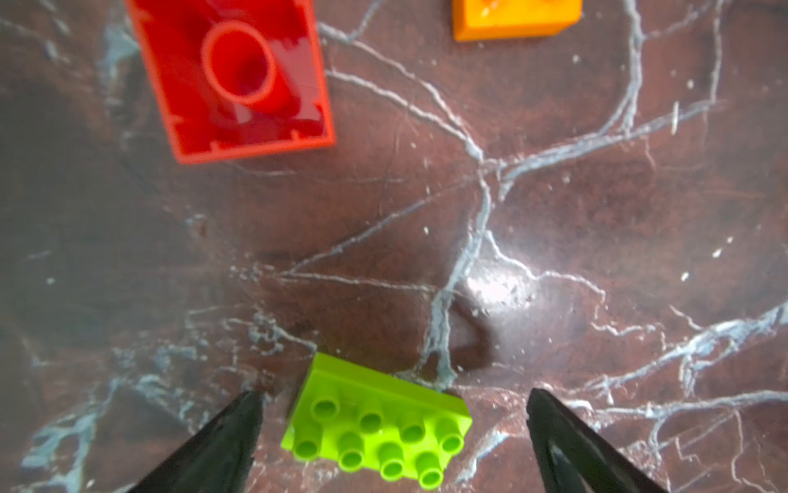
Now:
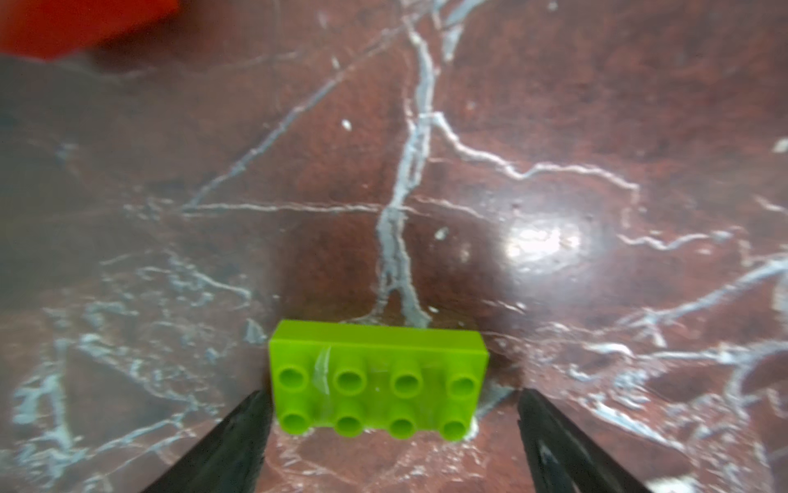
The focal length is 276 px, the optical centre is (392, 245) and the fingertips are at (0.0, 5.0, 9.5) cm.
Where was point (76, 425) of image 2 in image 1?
[93, 468]
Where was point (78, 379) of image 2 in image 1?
[117, 419]
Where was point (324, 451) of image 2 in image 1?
[343, 492]
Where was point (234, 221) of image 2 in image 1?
[321, 288]
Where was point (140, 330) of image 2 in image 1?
[204, 373]
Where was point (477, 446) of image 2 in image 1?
[473, 485]
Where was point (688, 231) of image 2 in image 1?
[632, 324]
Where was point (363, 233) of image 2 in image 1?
[420, 306]
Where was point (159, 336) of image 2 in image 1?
[220, 380]
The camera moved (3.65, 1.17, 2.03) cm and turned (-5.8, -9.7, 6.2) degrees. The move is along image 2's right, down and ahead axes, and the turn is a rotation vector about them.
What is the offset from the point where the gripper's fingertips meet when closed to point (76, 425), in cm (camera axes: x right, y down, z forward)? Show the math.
Same point in image 1: (93, 468)
Lens distortion: small
Without the rotation = (93, 468) rotated by (5.8, 9.7, -6.2) degrees = (213, 422)
Disparity in x = 213 − 76 = 137 px
Pixels from centre = 213 − 392 = -179 px
Depth = (focal length × move right − pixels from centre × move ahead) ÷ disparity = (276 × 3.65 − (-179) × 2.03) ÷ 137 = (1007.4 − (-363.37)) ÷ 137 = 1370.77 ÷ 137 = 10.0 cm
Right of the camera ≈ -11.5 cm
Down from the camera ≈ 6.1 cm
Offset = (right, down, depth) − fingertips = (-11.5, 6.1, 10.0) − (0.0, 5.0, 9.5) = (-11.5, 1.1, 0.5) cm
Is that point where the fingertips would close? no
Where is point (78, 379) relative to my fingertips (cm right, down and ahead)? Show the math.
Same point in image 1: (117, 419)
Lens distortion: small
Without the rotation = (117, 419) rotated by (5.8, 9.7, -6.2) degrees = (223, 385)
Disparity in x = 223 − 78 = 145 px
Pixels from centre = 223 − 392 = -169 px
Depth = (focal length × move right − pixels from centre × move ahead) ÷ disparity = (276 × 3.65 − (-169) × 2.03) ÷ 145 = (1007.4 − (-343.07)) ÷ 145 = 1350.47 ÷ 145 = 9.3 cm
Right of the camera ≈ -10.7 cm
Down from the camera ≈ 4.2 cm
Offset = (right, down, depth) − fingertips = (-10.7, 4.2, 9.3) − (0.0, 5.0, 9.5) = (-10.7, -0.8, -0.2) cm
Is that point where the fingertips would close? no
